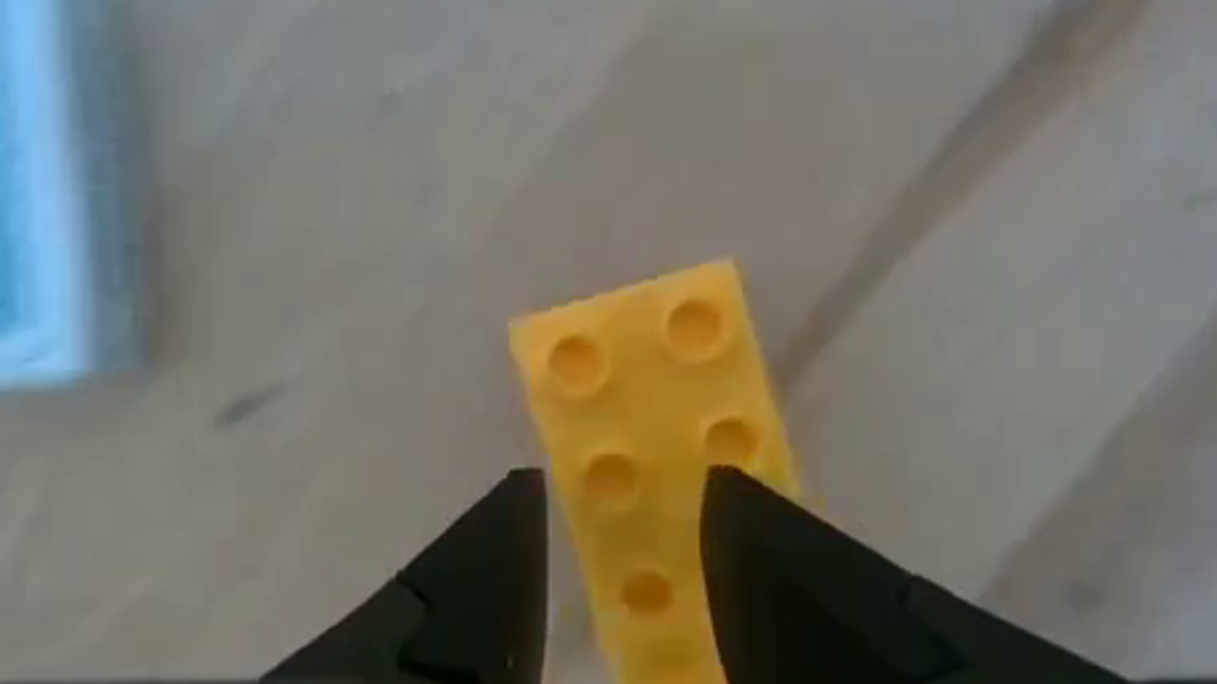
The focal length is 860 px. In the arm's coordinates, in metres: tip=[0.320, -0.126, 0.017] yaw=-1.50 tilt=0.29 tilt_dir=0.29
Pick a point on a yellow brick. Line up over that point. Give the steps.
Yellow brick: pixel (650, 497)
Going straight down, the gripper lands at: (615, 486)
Gap right in the image ≈ 0.004 m
Gap up in the image ≈ -0.002 m
Image right, in the arm's axes = (cos(yaw), sin(yaw)) = (cos(-1.50), sin(-1.50)) = (0.071, -0.997)
Image up, in the arm's axes = (-sin(yaw), cos(yaw)) = (0.997, 0.071)
Move = gap right × image right + gap up × image up = 0.004 × (0.071, -0.997) + (-0.002) × (0.997, 0.071) = (-0.002, -0.004) m
Target = tip + move = (0.320, -0.126) + (-0.002, -0.004) = (0.318, -0.130) m
Length of the move = √((-0.002)² + (-0.004)²) = 0.004 m
Lined up already (within 0.02 m)? 0.004 < 0.02, so yes
